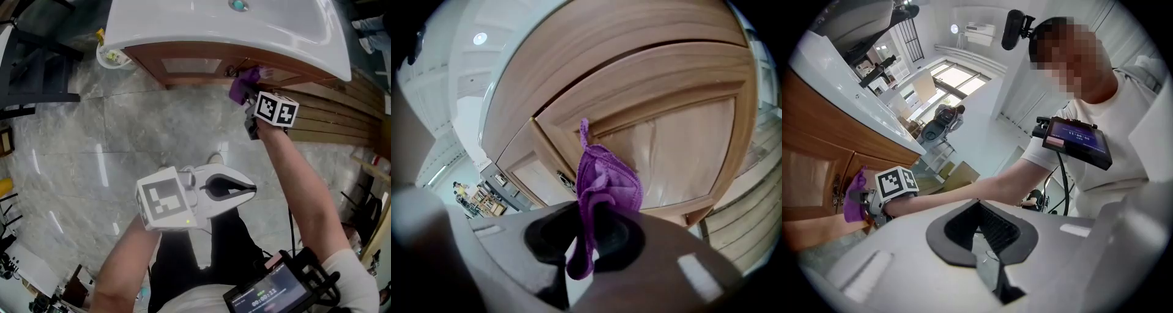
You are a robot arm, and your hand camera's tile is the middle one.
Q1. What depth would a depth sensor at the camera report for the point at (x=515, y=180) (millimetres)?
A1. 257mm.

